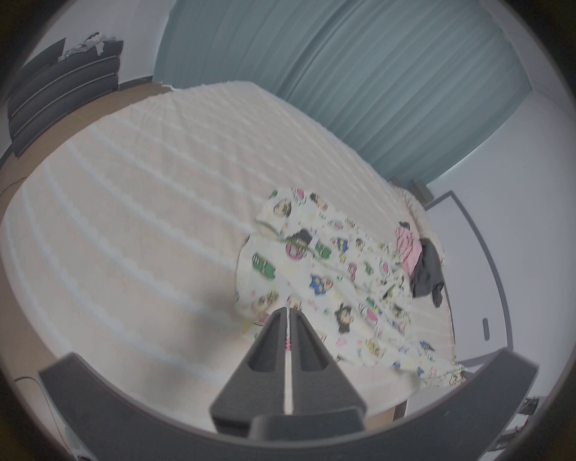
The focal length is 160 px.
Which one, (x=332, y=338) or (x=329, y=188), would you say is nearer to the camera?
(x=332, y=338)

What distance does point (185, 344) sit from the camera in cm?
14.3

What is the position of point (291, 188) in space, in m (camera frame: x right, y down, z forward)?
(0.010, -0.111, 0.400)

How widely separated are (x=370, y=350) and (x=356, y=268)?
20.0cm

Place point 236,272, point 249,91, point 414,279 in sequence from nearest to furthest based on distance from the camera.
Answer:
1. point 236,272
2. point 414,279
3. point 249,91

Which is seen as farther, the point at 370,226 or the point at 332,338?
the point at 370,226

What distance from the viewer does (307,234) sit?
1.083 feet

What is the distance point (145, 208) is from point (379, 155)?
1.735 meters

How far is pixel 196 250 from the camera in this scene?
8.34 inches

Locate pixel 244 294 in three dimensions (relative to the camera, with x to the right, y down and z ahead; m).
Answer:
(-0.061, 0.092, 0.211)

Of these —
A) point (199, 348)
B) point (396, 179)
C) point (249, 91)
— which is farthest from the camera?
point (396, 179)

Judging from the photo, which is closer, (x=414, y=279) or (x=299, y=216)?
(x=299, y=216)

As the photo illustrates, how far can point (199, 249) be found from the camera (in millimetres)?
215

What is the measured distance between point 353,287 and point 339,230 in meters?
0.153

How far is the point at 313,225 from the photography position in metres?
0.358

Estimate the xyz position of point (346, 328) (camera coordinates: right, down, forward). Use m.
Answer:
(0.118, 0.194, 0.266)

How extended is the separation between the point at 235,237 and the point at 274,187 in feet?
0.573

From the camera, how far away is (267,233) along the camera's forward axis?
11.21 inches

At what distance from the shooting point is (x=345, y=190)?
0.589 m

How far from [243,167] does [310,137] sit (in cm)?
53.1

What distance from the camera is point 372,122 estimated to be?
109.9 cm

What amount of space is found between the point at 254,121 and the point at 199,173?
385mm

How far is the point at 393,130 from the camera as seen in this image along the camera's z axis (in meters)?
1.091
